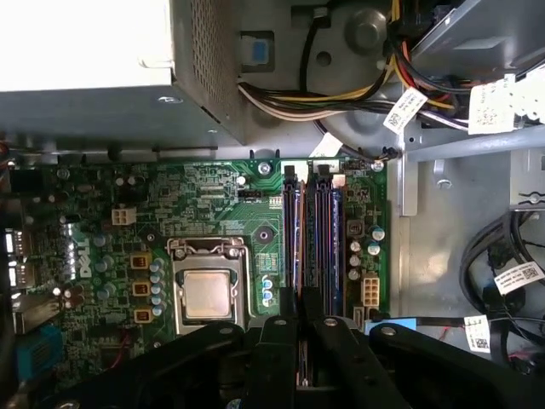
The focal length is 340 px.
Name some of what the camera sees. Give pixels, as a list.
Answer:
- ram (300,256)

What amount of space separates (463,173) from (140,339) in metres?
0.25

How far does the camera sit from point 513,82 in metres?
0.11

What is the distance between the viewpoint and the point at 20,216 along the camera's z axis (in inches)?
7.71

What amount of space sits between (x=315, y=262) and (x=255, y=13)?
0.16 meters

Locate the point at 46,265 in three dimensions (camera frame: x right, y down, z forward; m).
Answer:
(-0.154, 0.039, 0.226)

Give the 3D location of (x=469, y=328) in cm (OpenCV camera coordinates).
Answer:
(12.4, 7.6, 21.0)

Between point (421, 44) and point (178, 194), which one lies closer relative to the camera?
point (421, 44)

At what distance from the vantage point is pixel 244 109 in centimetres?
22.1

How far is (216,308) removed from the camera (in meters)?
0.22

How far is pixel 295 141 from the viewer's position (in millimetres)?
223

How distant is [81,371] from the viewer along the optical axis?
0.764ft

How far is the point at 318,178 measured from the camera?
0.20 meters

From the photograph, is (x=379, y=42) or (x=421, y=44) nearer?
(x=421, y=44)

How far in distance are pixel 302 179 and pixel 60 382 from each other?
0.721 ft

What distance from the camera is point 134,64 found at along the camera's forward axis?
7.4 cm

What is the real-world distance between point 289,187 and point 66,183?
14.8 centimetres

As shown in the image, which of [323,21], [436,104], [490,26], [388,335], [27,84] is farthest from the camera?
[323,21]
